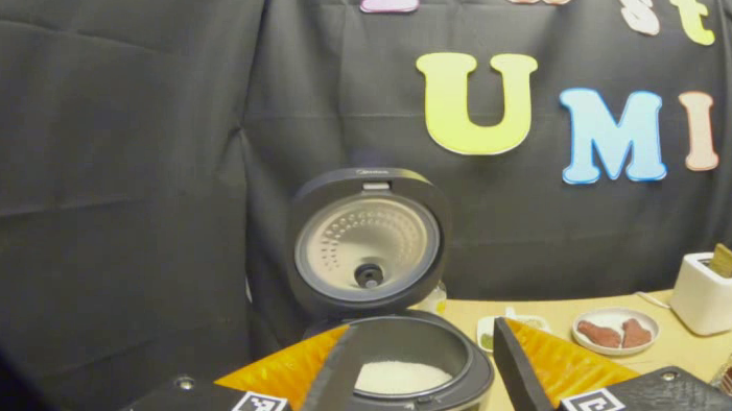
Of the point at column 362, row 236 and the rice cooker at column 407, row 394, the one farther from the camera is the point at column 362, row 236.
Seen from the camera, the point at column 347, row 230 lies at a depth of 19.1 inches.
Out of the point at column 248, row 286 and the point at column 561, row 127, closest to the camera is the point at column 561, row 127.
